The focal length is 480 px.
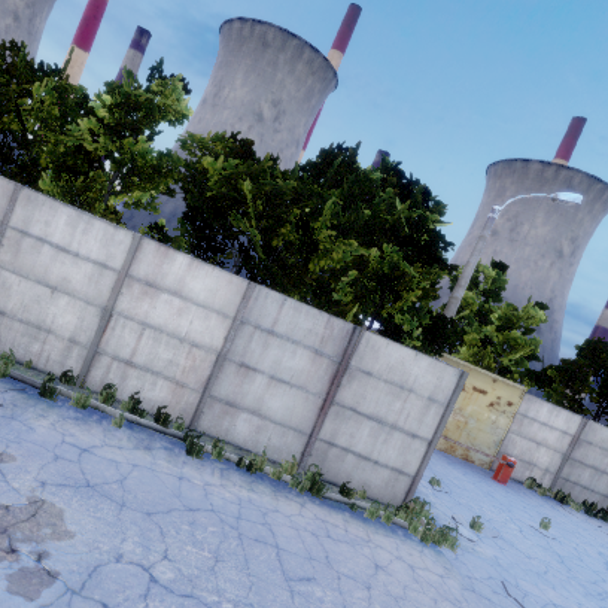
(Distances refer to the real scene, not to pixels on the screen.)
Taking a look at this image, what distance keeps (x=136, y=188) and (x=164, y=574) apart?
8.66 meters

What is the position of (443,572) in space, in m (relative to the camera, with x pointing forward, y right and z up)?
(9.65, 2.67, -5.27)

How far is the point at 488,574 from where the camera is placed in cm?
1057

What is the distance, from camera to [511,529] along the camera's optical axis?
14534 mm

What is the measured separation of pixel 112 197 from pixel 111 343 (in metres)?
5.04

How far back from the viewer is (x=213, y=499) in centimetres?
829

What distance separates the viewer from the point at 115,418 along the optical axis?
30.5 feet

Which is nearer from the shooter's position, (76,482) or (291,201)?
(76,482)

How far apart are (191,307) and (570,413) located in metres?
18.7

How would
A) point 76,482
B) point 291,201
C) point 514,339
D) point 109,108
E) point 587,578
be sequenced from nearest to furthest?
point 76,482 → point 109,108 → point 587,578 → point 291,201 → point 514,339

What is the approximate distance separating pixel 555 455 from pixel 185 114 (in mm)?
20679

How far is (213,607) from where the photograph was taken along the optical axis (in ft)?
18.9

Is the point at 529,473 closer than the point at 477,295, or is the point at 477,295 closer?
the point at 529,473

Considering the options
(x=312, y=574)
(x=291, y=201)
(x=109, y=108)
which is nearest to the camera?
(x=312, y=574)

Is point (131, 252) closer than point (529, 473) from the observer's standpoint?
Yes

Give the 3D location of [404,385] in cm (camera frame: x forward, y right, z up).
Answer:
(1162, 232, -193)

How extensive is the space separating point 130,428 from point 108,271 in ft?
11.3

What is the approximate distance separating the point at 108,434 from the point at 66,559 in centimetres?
367

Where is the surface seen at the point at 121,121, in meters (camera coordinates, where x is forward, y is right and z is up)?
(11.00, -4.39, 4.36)

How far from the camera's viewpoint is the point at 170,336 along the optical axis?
10.6 m

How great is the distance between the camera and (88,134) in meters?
12.0

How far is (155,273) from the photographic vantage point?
1047 cm

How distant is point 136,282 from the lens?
410 inches
